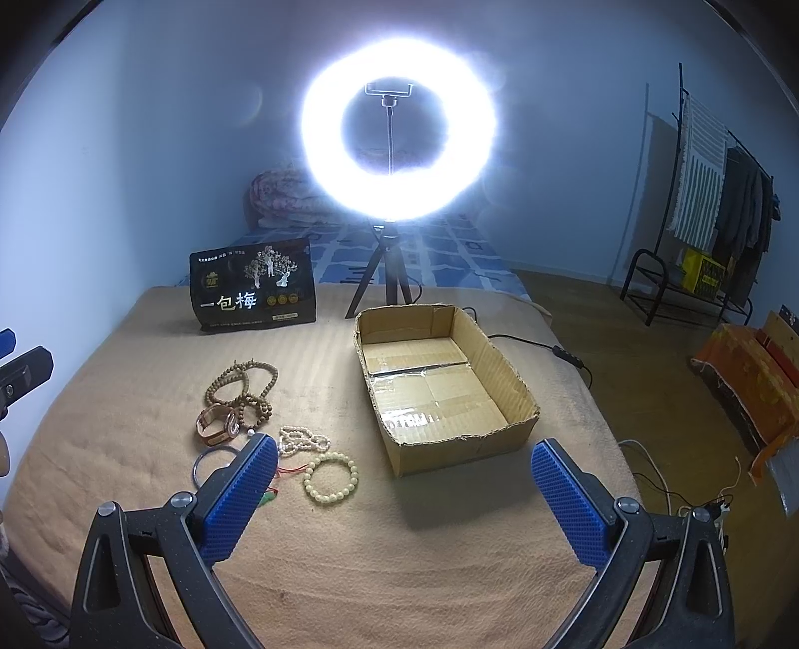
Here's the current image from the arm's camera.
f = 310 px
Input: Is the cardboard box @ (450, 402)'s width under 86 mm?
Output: No
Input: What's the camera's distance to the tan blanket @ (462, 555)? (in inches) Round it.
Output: 9 in
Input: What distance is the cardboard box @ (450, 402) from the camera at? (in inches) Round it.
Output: 16 in
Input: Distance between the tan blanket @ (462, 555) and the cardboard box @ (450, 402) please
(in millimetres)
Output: 201 mm
